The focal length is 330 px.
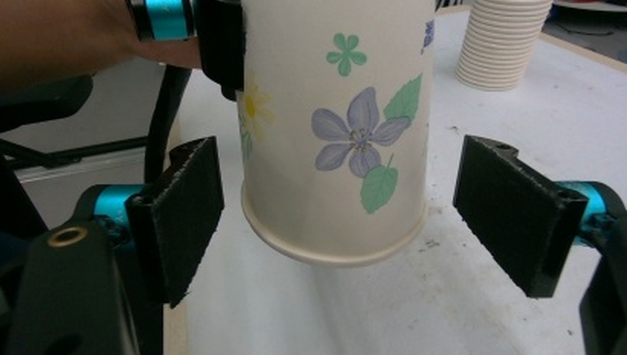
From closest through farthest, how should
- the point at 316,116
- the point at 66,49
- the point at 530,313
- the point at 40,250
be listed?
the point at 40,250 → the point at 316,116 → the point at 530,313 → the point at 66,49

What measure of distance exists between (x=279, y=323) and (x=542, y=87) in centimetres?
37.7

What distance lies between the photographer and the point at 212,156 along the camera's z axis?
11.1 centimetres

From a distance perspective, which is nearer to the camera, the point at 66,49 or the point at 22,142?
the point at 66,49

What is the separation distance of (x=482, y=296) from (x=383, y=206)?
0.138 metres

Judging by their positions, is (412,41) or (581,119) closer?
(412,41)

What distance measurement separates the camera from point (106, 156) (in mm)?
1315

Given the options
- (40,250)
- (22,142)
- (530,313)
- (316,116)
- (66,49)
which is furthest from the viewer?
(22,142)

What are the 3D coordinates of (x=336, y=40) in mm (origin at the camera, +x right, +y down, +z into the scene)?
(5, -32, 77)

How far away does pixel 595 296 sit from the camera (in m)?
0.067

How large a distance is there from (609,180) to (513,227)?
250mm

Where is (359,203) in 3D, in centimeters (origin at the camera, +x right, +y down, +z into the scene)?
(1.3, 0.8, 9.7)

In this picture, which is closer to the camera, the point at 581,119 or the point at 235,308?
the point at 235,308

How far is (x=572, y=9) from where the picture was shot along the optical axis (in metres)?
2.468

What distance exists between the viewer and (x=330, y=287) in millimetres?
205

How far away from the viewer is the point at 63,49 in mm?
234

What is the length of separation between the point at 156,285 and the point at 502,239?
0.289 feet

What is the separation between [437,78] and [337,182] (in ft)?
1.178

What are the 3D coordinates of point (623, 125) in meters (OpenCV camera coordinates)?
(0.289, -0.049, 0.309)

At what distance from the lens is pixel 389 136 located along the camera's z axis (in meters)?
0.090

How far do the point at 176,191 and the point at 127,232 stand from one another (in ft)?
0.047

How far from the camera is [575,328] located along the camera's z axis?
0.587ft

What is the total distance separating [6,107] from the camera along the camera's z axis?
323 millimetres
